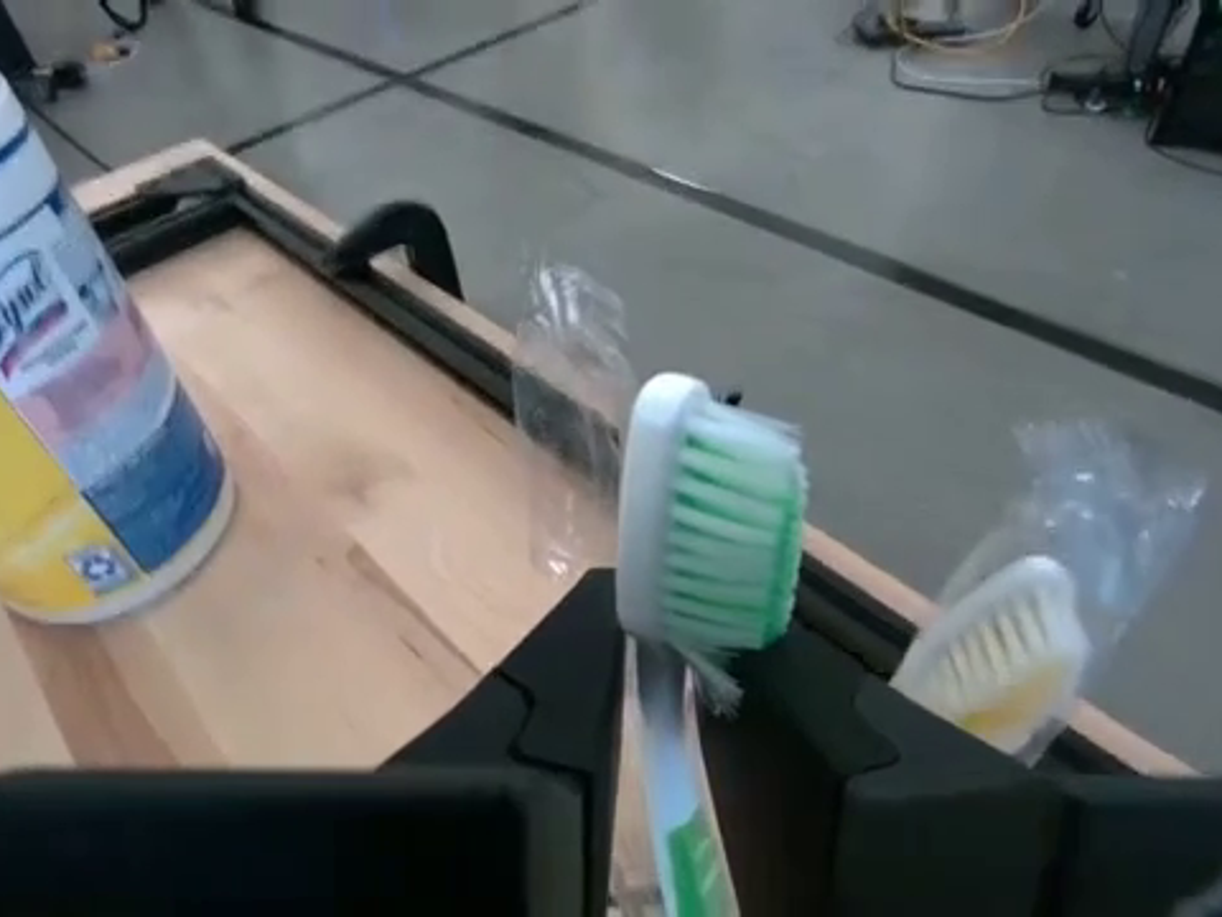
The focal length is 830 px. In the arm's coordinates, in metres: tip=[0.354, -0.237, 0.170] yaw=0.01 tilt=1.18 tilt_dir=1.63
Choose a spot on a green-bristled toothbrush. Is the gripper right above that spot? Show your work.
Green-bristled toothbrush: at (711, 546)
Spot straight below the gripper: (658, 601)
Offset right in the picture ≈ 0.006 m
Offset up in the picture ≈ -0.011 m (as if seen from straight overhead; perspective puts the point's pixel above the landing spot)
Picture right, in the arm's axes = (cos(yaw), sin(yaw)) = (cos(0.01), sin(0.01)) = (1.000, 0.010)
Picture up, in the arm's axes = (-sin(yaw), cos(yaw)) = (-0.010, 1.000)
Move = offset right × picture right + offset up × picture up = 0.006 × (1.000, 0.010) + (-0.011) × (-0.010, 1.000) = (0.006, -0.011) m
New position = tip + move = (0.354, -0.237) + (0.006, -0.011) = (0.360, -0.248) m
Distance to move = √(0.006² + (-0.011)²) = 0.013 m
Lined up (within 0.02 m)? 0.013 < 0.02, so yes
